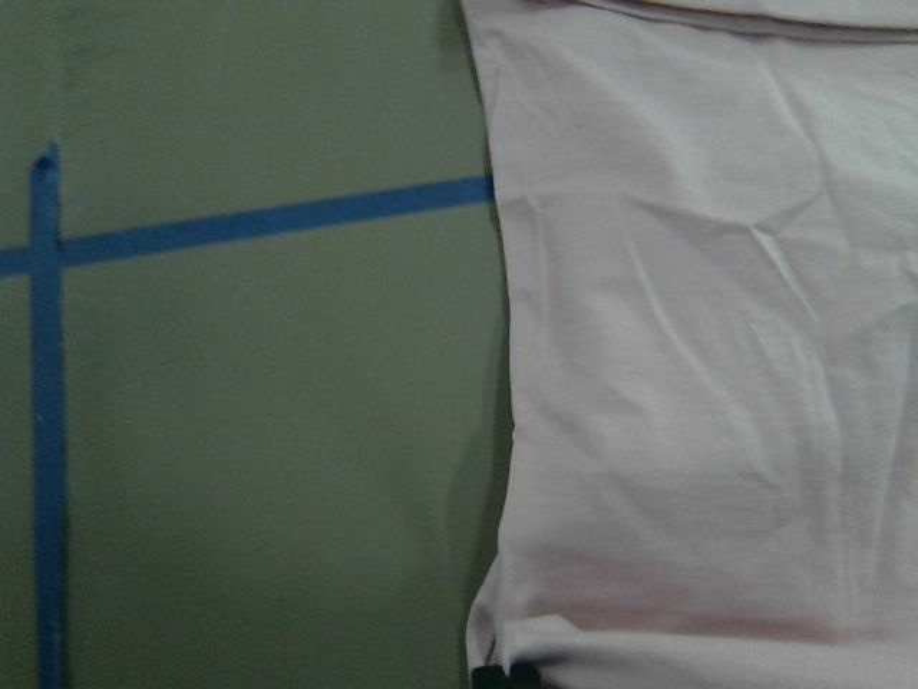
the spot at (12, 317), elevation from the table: 0.0 cm.
